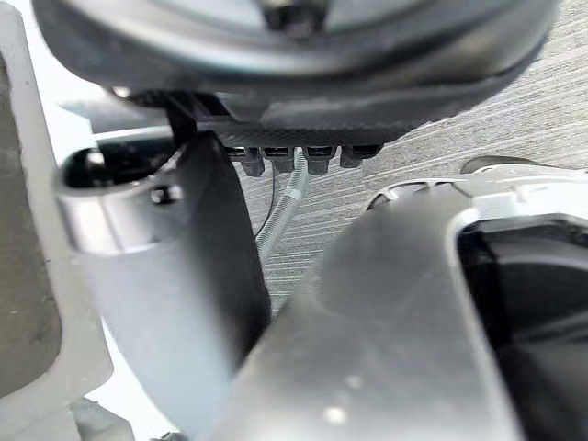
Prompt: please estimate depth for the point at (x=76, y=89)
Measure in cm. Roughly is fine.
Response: Somewhere near 5 cm.

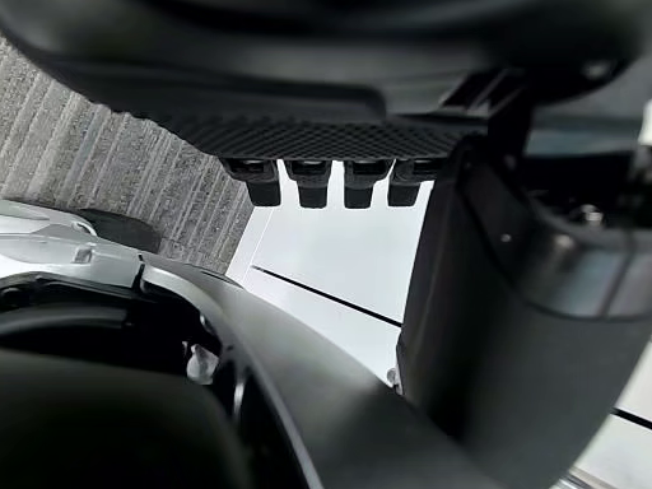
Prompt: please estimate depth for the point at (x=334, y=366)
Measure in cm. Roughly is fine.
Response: Somewhere near 6 cm.

